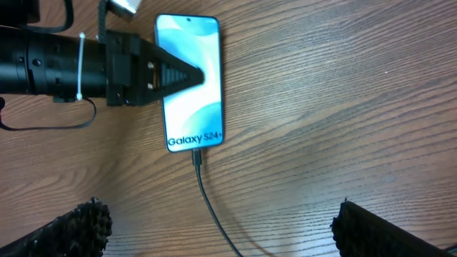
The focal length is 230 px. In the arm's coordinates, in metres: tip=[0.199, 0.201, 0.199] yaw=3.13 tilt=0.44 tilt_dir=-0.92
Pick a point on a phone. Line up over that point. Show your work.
Phone: pixel (188, 34)
Going straight down, the gripper lands at: (273, 140)
Gap right in the picture ~ -0.093 m
Gap up in the picture ~ 0.126 m
Picture right, in the arm's axes = (cos(yaw), sin(yaw)) = (cos(3.13), sin(3.13)) = (-1.000, 0.012)
Picture up, in the arm's axes = (-sin(yaw), cos(yaw)) = (-0.012, -1.000)
Move = gap right * picture right + gap up * picture up = -0.093 * (-1.000, 0.012) + 0.126 * (-0.012, -1.000) = (0.091, -0.127) m
Target = tip + move = (0.199, 0.201) + (0.091, -0.127) = (0.290, 0.074) m
Distance to move = sqrt(0.091**2 + (-0.127)**2) = 0.156 m
Lined up before the move (within 0.02 m)? 0.156 >= 0.02, so no
